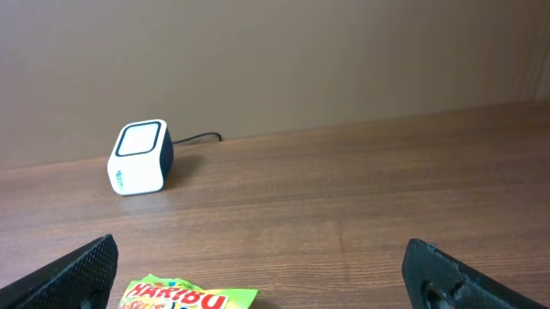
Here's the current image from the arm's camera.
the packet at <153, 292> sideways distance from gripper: Left 9.8 centimeters
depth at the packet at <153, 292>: 27.1 centimeters
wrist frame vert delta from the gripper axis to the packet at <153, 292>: Down 16.6 centimeters
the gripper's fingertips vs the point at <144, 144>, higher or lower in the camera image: Lower
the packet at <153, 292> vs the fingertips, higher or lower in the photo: Lower
